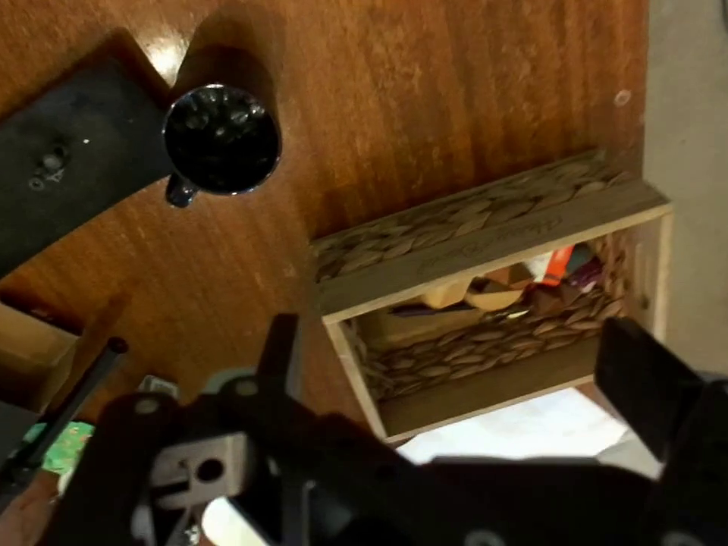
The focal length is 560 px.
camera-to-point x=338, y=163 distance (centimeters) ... 50.8
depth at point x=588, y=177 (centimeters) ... 52.5
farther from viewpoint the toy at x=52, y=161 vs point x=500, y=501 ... toy at x=52, y=161
